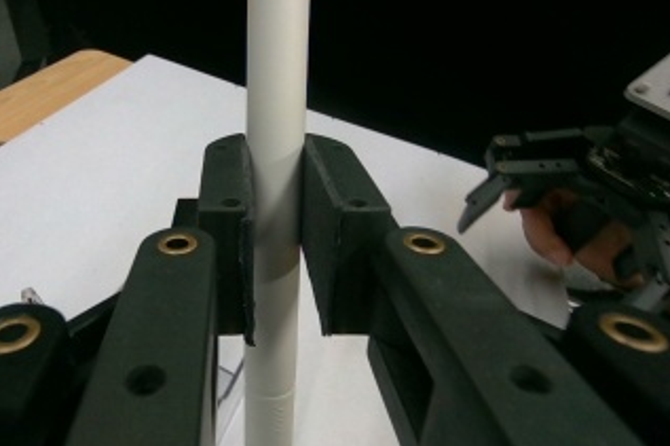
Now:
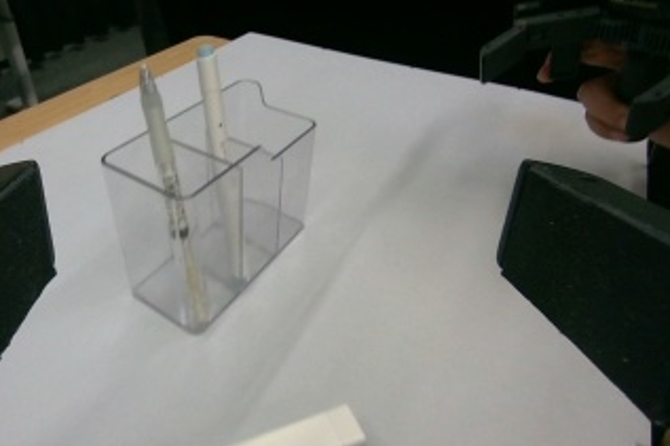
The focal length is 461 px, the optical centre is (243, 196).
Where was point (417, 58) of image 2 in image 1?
[329, 86]
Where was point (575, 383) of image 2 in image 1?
out of view
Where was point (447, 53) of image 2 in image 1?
[360, 86]
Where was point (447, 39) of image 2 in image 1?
[361, 72]
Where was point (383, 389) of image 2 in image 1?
out of view
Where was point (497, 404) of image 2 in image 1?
out of view
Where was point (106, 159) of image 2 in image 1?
out of view
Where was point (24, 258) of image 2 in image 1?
on the gripper
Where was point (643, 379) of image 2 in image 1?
on the gripper
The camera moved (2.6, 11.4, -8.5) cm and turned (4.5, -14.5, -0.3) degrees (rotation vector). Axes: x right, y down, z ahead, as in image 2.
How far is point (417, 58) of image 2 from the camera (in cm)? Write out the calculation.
Same point in image 1: (329, 86)
Lens distortion: small
Without the rotation = (329, 86) rotated by (-4.5, 14.5, 0.3) degrees = (457, 117)
Disparity in y = 117 - 58 = 59 px
Pixels from centre = 117 - 196 = -79 px
Depth = (focal length * move down - pixels from centre * move ahead) / disparity = (461 * 11.4 - (-79) * (-8.5)) / 59 = (5255.4 - 671.5) / 59 = 4583.9 / 59 = 77.7 cm
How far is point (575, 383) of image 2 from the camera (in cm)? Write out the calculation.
Same point in image 1: out of view, so can't triangulate
Depth by eye: about 24.4 cm
